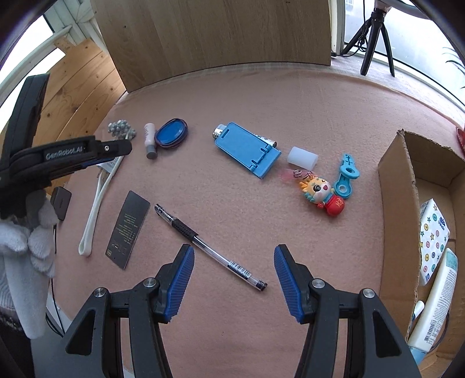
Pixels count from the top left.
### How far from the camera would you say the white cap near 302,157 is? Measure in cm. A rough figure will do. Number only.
17

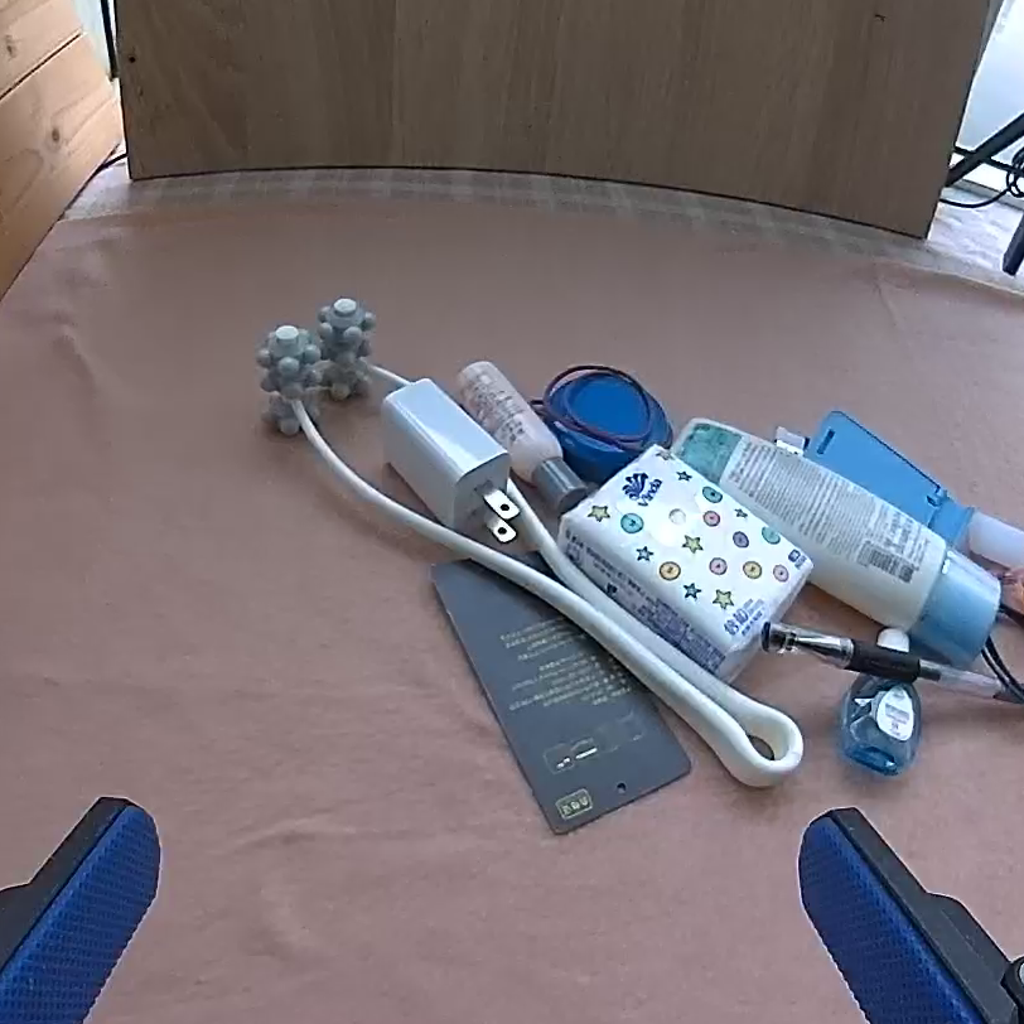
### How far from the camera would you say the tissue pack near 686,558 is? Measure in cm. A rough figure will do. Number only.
26

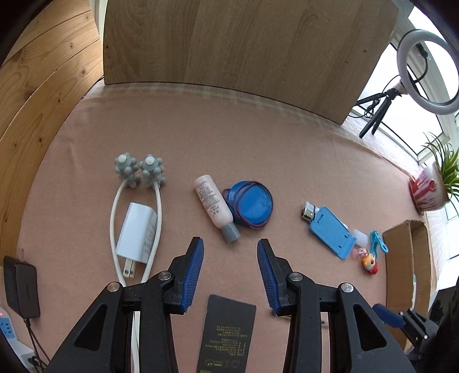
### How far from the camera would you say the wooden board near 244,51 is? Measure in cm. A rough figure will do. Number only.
24

